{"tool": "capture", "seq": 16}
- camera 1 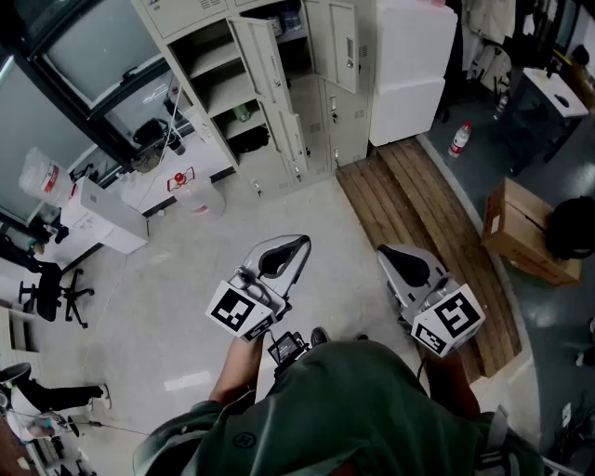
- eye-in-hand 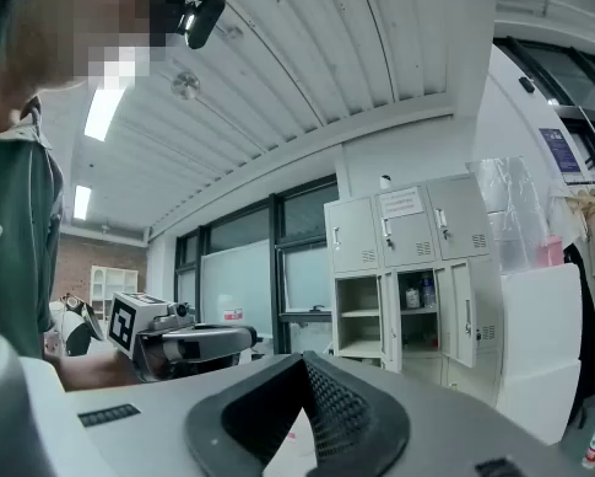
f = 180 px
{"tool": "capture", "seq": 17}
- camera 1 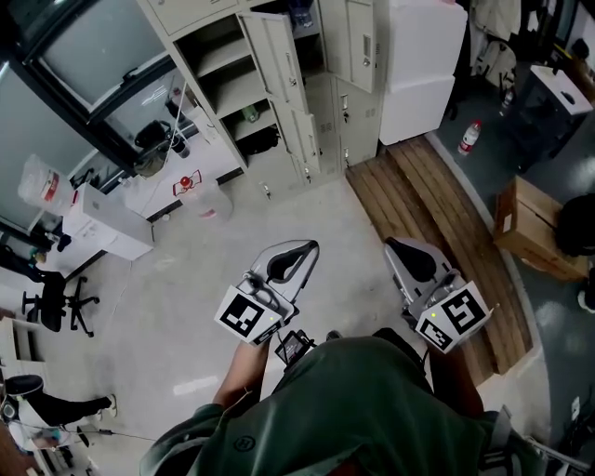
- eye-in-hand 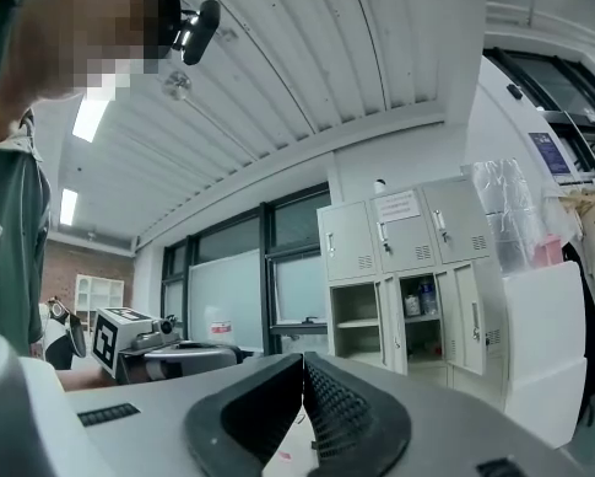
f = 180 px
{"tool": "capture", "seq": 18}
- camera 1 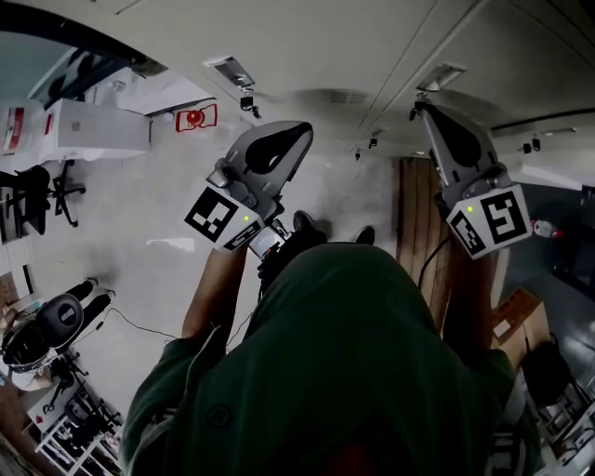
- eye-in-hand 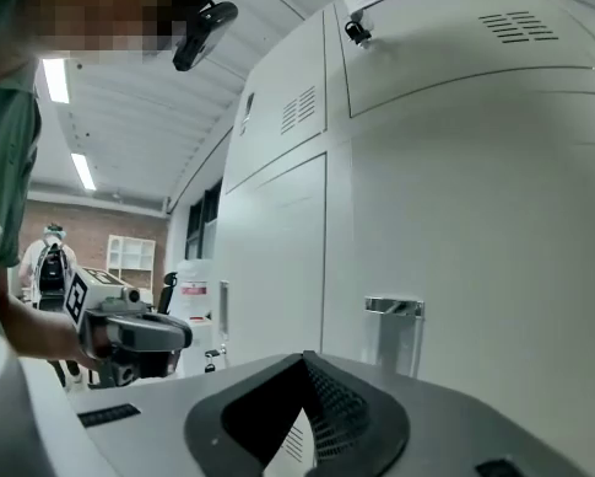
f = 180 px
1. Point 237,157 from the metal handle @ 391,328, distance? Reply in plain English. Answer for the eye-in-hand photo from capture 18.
It's about 0.40 m.
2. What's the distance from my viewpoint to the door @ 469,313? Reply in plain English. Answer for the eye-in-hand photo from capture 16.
I'd estimate 0.50 m.
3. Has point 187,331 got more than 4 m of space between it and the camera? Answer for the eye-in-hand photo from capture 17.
No.
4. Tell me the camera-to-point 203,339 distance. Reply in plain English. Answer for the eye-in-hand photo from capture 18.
Estimated at 1.22 m.
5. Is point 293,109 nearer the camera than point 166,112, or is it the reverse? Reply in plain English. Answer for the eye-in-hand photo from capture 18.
Point 293,109 is closer to the camera.
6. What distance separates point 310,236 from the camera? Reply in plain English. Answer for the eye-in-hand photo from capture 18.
Looks like 0.19 m.
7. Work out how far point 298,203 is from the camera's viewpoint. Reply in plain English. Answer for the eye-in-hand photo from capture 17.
2.24 m from the camera.
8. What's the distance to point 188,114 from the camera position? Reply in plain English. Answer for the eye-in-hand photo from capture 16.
It's about 1.39 m away.
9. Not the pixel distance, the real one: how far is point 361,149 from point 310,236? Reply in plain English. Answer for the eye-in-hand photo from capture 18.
~0.10 m
